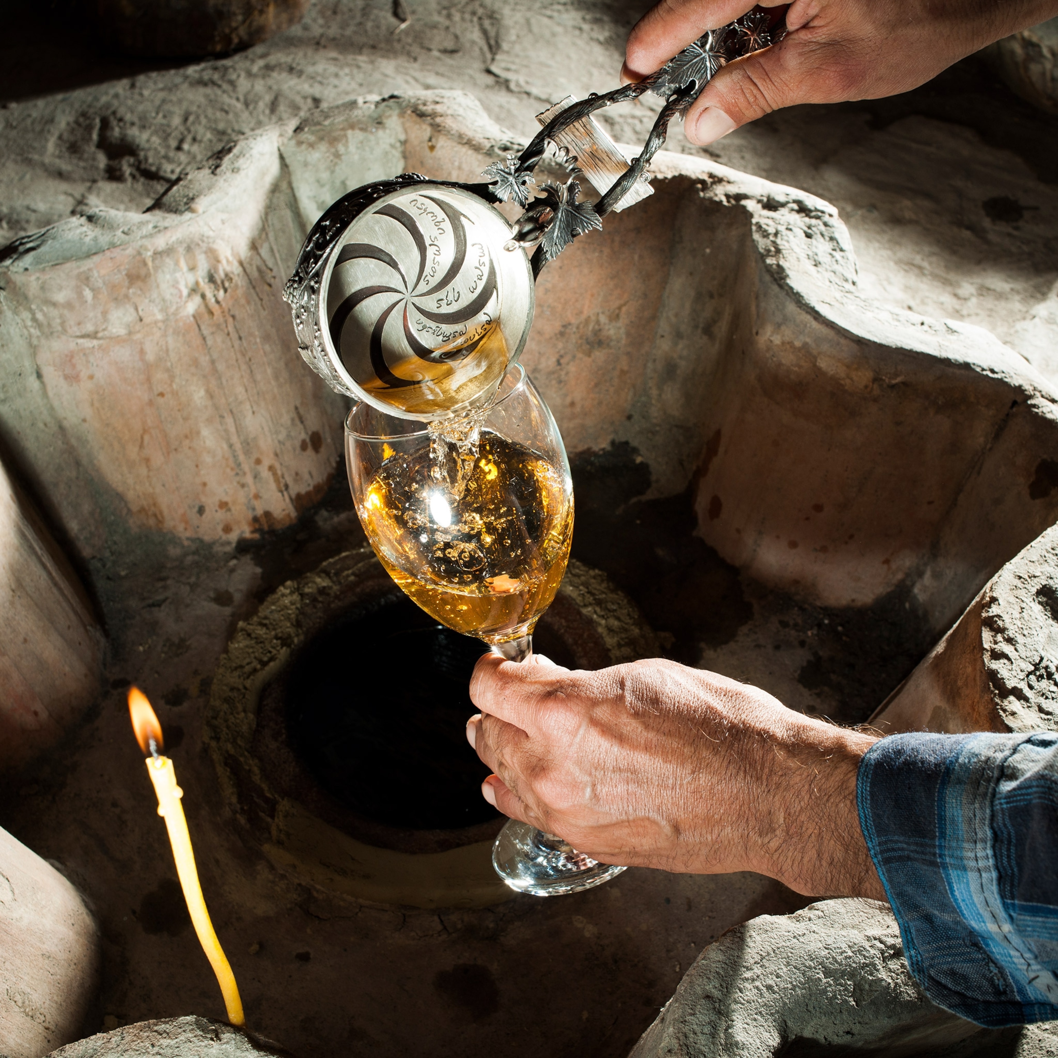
Width-wise, the ornate silver handle comes in at 44 mm.
Between the ornate silver handle and the lit candle, the one lying at greater depth is the ornate silver handle.
Taking its longest dimension, the lit candle measures about 119 mm.
The wine glass measures 74 mm across.
